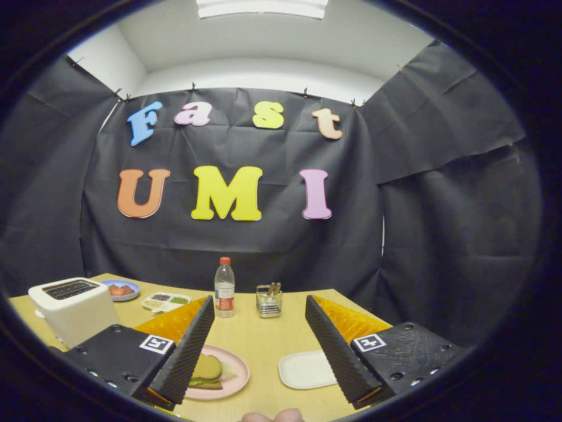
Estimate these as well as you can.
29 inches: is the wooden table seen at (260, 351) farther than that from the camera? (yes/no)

no

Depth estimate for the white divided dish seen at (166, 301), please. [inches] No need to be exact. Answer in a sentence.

From where the picture was taken, the white divided dish seen at (166, 301) is about 20 inches away.

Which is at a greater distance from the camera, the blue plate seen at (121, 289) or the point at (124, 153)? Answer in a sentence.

Of the blue plate seen at (121, 289) and the point at (124, 153), the one with the larger depth is the point at (124, 153).

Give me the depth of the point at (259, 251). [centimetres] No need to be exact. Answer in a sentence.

The z-distance from the camera to the point at (259, 251) is 93 centimetres.

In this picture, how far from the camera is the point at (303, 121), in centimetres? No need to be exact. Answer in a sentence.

Measured from the camera, the point at (303, 121) is 111 centimetres away.

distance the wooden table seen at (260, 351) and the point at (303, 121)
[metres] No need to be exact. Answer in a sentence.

In the real scene, the wooden table seen at (260, 351) and the point at (303, 121) are separated by 1.33 metres, point to point.

